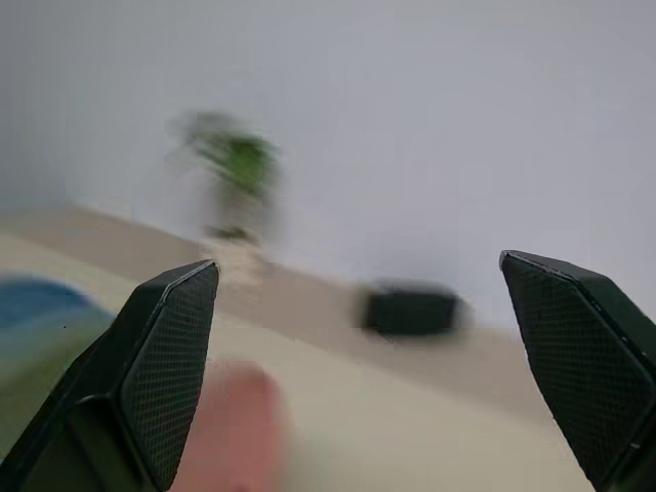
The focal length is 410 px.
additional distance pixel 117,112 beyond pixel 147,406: 768 millimeters
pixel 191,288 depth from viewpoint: 85 millimeters
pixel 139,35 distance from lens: 783 millimeters
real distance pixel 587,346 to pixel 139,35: 926 millimeters
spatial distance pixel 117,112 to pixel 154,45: 159 millimeters
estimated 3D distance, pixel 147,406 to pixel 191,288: 27 millimeters
